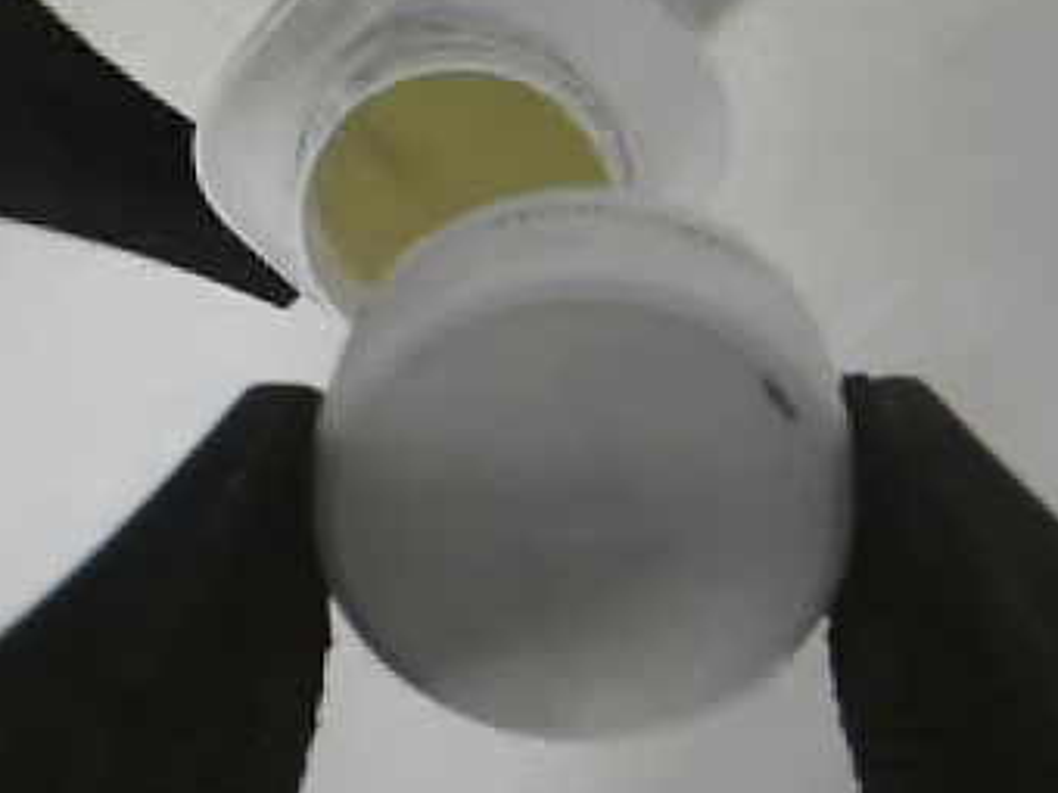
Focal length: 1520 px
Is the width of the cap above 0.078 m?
No.
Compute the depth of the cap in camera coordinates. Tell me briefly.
Approximately 0.104 m.
